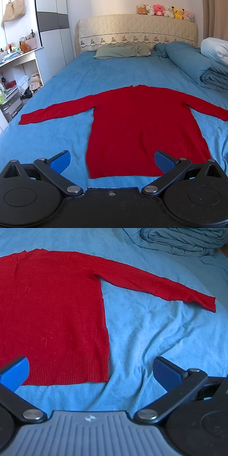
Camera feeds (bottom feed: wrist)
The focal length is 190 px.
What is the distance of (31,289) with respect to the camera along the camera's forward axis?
519 millimetres

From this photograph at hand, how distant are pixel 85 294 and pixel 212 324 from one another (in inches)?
15.55

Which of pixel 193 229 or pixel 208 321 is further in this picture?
pixel 193 229

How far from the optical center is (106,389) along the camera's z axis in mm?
363

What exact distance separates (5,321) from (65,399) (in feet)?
0.81

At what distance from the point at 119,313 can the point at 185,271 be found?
432 mm

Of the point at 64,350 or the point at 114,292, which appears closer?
the point at 64,350

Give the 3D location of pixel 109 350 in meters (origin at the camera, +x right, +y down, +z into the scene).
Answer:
(-0.009, 0.017, 0.408)

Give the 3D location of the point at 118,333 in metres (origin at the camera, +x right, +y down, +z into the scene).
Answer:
(0.010, -0.021, 0.462)

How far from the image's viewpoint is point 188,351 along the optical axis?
1.510ft

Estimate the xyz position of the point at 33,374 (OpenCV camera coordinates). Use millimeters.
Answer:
(-152, 66, 350)

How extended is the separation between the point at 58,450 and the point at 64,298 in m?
0.50

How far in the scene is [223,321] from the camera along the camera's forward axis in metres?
0.56

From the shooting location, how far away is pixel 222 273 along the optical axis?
0.80 metres

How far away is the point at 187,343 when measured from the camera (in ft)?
1.57

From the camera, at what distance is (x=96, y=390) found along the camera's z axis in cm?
35.9

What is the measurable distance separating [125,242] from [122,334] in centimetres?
57.3

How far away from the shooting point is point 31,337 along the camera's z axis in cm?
40.2

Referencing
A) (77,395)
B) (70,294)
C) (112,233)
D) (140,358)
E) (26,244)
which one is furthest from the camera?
(112,233)

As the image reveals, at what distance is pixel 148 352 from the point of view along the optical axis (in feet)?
1.44

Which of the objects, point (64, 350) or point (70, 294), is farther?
point (70, 294)

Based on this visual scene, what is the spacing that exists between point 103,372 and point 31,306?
261mm

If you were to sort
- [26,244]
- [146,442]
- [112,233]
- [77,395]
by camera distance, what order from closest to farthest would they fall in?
1. [146,442]
2. [77,395]
3. [26,244]
4. [112,233]
